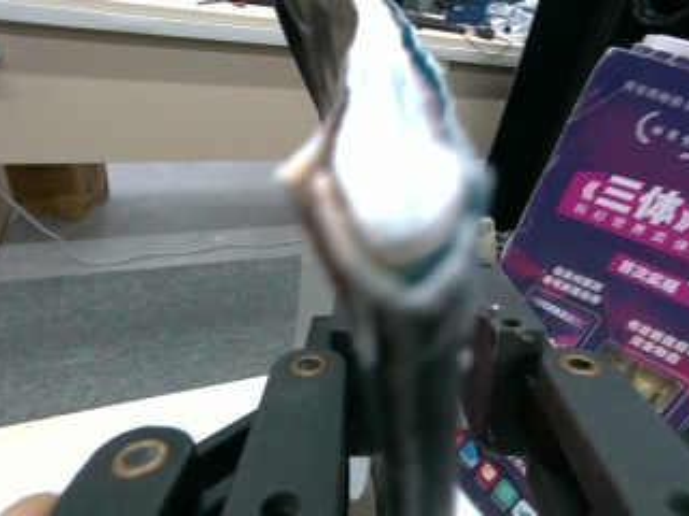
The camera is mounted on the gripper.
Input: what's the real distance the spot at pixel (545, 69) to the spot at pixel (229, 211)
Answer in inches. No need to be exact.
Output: I get 48 inches.
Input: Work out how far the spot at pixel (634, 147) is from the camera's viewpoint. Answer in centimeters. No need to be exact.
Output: Its depth is about 21 centimeters.
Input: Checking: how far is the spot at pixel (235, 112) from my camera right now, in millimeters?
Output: I'd say 1363 millimeters.
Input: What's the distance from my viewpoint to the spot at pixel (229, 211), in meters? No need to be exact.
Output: The depth is 1.84 meters.
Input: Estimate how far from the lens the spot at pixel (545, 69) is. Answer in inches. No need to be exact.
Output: Approximately 49 inches.
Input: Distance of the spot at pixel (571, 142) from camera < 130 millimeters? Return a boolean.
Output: false
